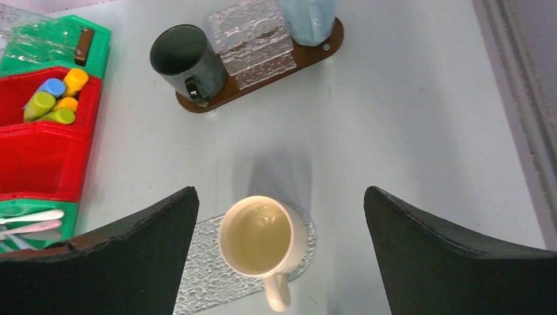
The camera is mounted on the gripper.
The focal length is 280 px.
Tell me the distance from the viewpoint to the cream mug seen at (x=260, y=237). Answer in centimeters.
39.8
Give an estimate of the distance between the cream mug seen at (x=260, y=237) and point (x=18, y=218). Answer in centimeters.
40.7
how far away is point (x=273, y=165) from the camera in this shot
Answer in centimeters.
43.6
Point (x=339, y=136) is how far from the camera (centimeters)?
42.9
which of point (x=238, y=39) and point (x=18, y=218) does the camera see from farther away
point (x=18, y=218)
